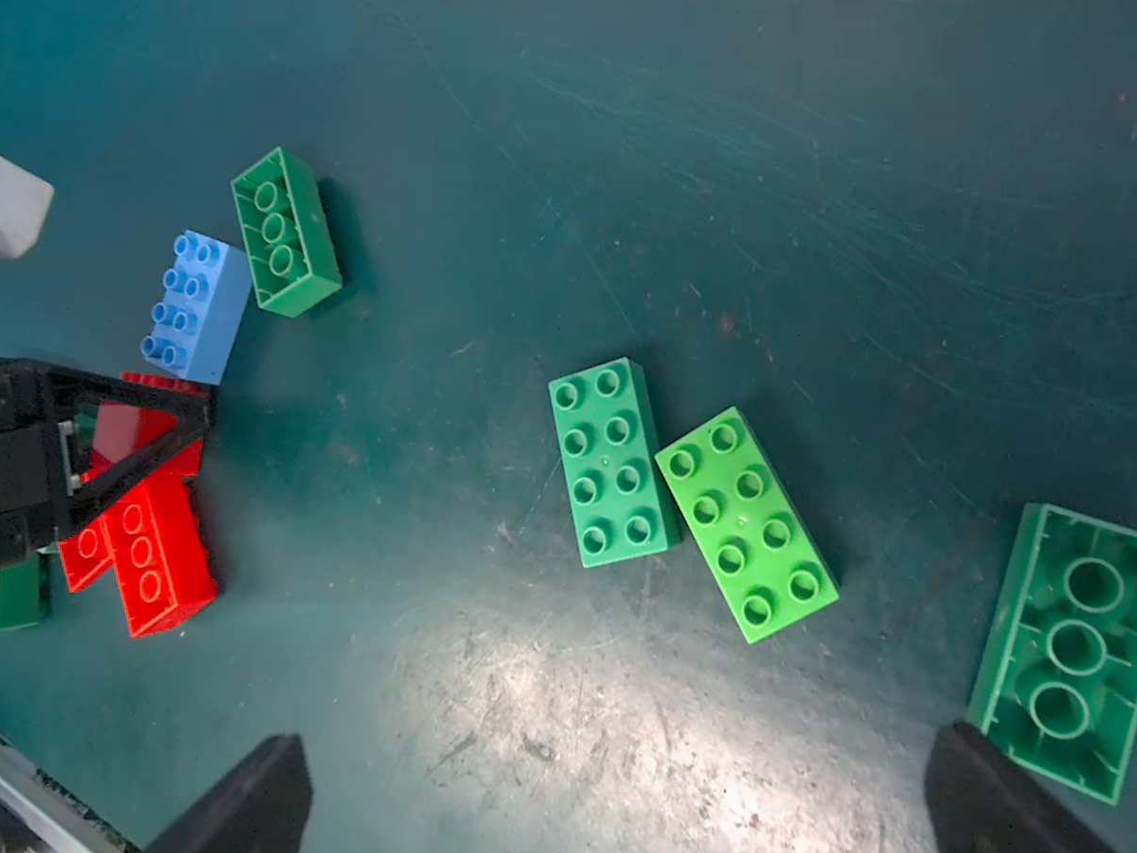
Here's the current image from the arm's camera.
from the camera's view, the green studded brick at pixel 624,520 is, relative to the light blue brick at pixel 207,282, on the right.
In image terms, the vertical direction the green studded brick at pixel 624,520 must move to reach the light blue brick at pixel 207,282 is up.
